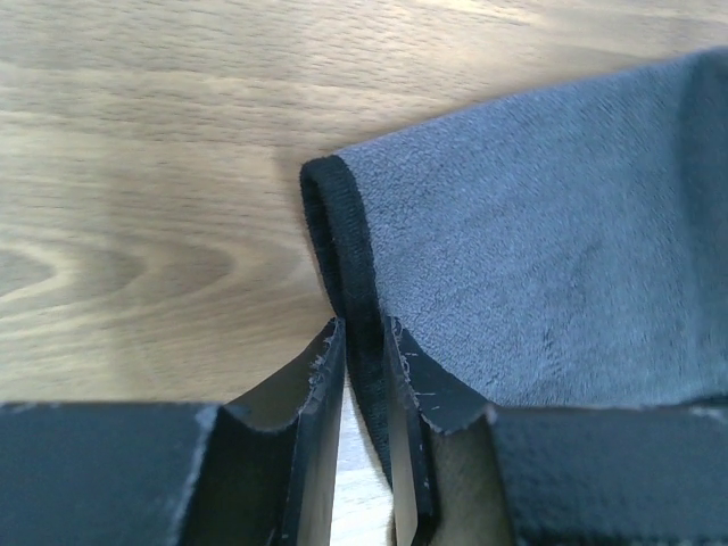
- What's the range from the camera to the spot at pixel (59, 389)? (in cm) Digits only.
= 12.9
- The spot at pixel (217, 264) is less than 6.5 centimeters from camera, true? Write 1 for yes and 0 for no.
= 0
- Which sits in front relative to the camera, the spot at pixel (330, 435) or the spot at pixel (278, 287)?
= spot at pixel (330, 435)
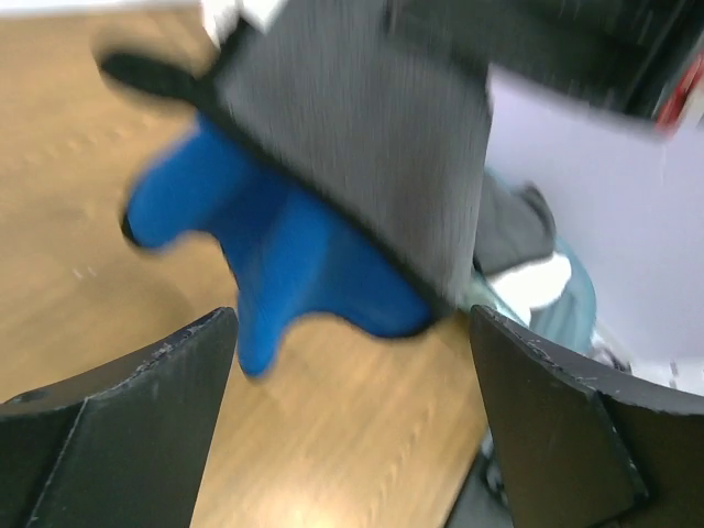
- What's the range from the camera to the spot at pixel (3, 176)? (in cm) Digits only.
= 37.5
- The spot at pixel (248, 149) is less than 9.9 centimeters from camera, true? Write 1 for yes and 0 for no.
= 0
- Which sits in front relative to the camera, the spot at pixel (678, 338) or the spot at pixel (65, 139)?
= spot at pixel (65, 139)
